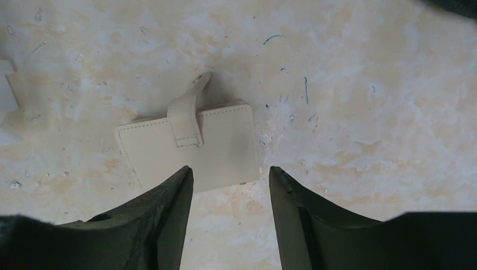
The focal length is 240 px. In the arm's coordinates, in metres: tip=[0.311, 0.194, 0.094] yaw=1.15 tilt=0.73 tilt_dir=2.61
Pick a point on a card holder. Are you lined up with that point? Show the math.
Card holder: pixel (191, 146)
Going straight down, the gripper lands at: (227, 152)
Offset right in the picture ≈ -0.028 m
Offset up in the picture ≈ 0.006 m
Picture right, in the arm's axes = (cos(yaw), sin(yaw)) = (cos(1.15), sin(1.15)) = (0.408, 0.913)
Picture up, in the arm's axes = (-sin(yaw), cos(yaw)) = (-0.913, 0.408)
Move = offset right × picture right + offset up × picture up = -0.028 × (0.408, 0.913) + 0.006 × (-0.913, 0.408) = (-0.017, -0.023) m
Goal = tip + move = (0.311, 0.194) + (-0.017, -0.023) = (0.294, 0.171) m
Length of the move = √((-0.017)² + (-0.023)²) = 0.029 m
Lined up (within 0.02 m)? 0.029 ≥ 0.02, so no
